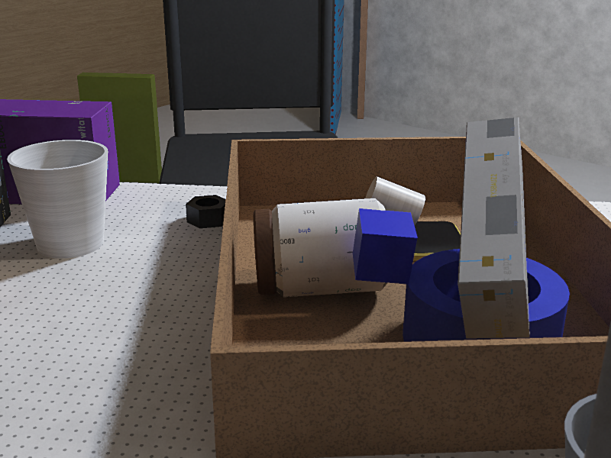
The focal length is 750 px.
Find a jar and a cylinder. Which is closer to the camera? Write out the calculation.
Jar: at (309, 248), depth ≈ 57.2 cm
Cylinder: at (396, 198), depth ≈ 70.4 cm
Comparison: 57.2 < 70.4
Closer: jar
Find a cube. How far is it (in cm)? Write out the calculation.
Pixel: (384, 246)
Edge pixels: (382, 281), (388, 210)
Size in the image = √((388 - 382)² + (281 - 210)²) = 71 px
Physical size ≈ 5.2 cm
Distance = focal length · physical size / size in the image = 750 · 5.2 / 71 = 54.9 cm
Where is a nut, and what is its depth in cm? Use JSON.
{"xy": [205, 211], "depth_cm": 74.4}
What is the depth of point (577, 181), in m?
2.984
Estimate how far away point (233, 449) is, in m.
0.437
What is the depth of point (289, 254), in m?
0.571
